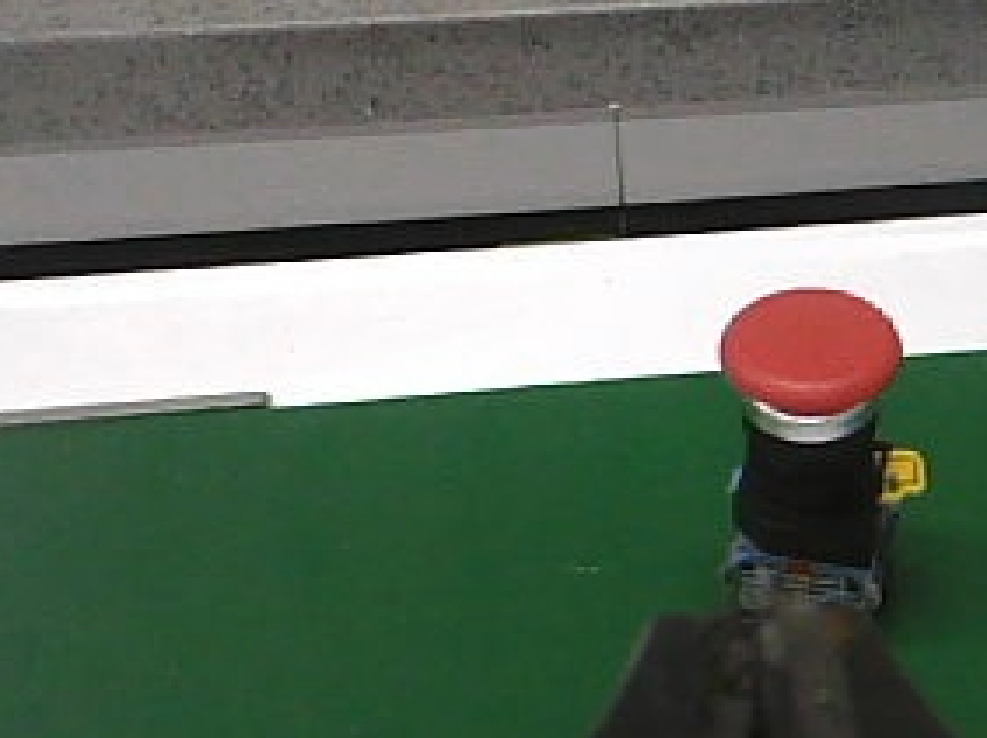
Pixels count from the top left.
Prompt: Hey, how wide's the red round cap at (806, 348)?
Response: ~3.7 cm

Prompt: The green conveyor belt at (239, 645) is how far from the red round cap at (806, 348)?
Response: ~14.9 cm

